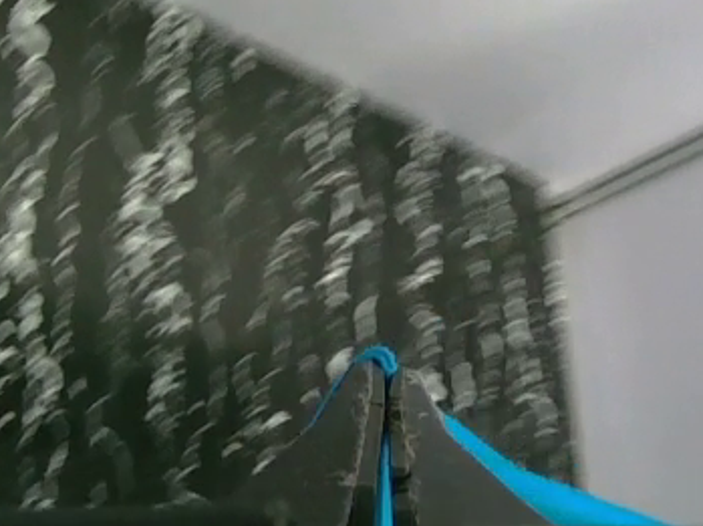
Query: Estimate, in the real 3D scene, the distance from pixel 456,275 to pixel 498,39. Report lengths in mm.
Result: 278 mm
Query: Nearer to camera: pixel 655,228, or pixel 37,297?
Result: pixel 37,297
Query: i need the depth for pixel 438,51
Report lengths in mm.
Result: 890 mm
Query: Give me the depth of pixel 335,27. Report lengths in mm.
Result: 856 mm
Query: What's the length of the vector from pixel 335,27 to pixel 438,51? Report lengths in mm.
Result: 121 mm
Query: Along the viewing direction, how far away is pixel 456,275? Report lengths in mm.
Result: 950 mm
